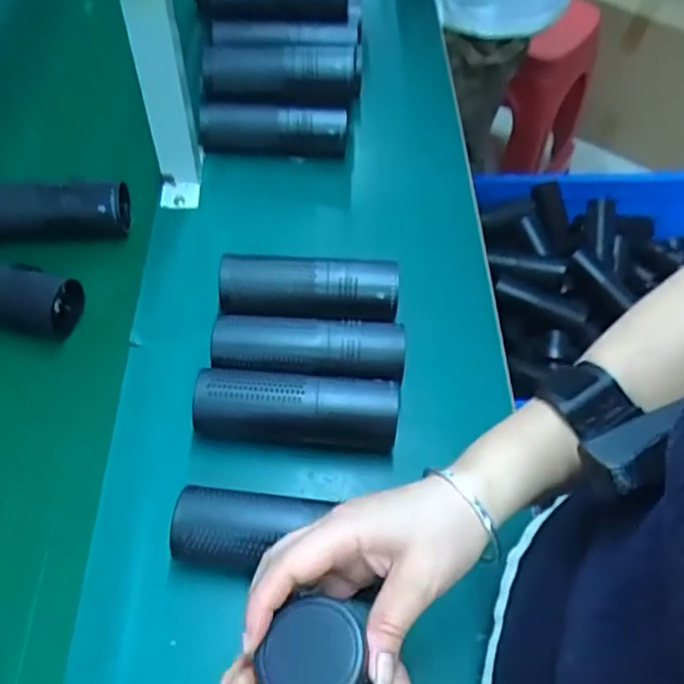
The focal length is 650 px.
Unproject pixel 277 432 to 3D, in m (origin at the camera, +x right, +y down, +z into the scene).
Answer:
(-0.052, 0.074, 0.530)

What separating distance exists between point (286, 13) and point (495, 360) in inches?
18.86

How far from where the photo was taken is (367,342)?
555 mm

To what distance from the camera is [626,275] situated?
127.0 centimetres

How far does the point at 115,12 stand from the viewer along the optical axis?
0.56 meters

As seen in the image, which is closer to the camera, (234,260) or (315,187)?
(234,260)

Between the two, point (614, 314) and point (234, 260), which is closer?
point (234, 260)

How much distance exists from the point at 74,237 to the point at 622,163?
2.00 meters

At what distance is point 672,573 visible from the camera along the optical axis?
196 mm

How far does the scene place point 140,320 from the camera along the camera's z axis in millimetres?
616

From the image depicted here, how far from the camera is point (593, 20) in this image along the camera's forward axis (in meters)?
1.60

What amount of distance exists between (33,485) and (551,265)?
3.069 feet

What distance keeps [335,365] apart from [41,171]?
0.41 meters

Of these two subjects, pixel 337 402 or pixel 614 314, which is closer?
pixel 337 402

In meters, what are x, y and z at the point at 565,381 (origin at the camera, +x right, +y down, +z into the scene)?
(0.123, 0.022, 0.359)

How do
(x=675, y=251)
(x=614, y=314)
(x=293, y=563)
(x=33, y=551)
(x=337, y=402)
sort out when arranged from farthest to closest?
(x=675, y=251) > (x=614, y=314) > (x=33, y=551) > (x=337, y=402) > (x=293, y=563)

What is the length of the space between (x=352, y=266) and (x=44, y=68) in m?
0.36

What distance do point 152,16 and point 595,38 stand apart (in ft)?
4.87

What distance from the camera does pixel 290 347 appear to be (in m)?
0.56

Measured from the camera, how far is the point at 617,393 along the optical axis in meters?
0.35

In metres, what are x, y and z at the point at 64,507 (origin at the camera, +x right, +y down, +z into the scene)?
(-0.281, 0.168, 0.664)

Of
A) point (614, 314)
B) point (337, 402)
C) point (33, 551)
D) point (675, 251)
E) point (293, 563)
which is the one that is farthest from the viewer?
point (675, 251)

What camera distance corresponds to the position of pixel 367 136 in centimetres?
79.5
